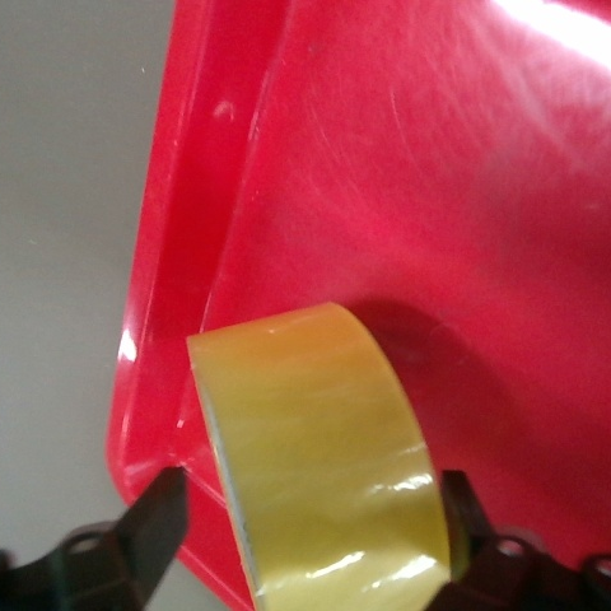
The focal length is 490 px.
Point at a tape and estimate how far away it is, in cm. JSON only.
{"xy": [322, 433], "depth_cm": 13.7}
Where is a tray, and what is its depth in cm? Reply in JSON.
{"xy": [513, 255], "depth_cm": 16.3}
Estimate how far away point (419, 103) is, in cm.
16.2
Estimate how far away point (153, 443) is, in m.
0.284
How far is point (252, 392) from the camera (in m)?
0.141
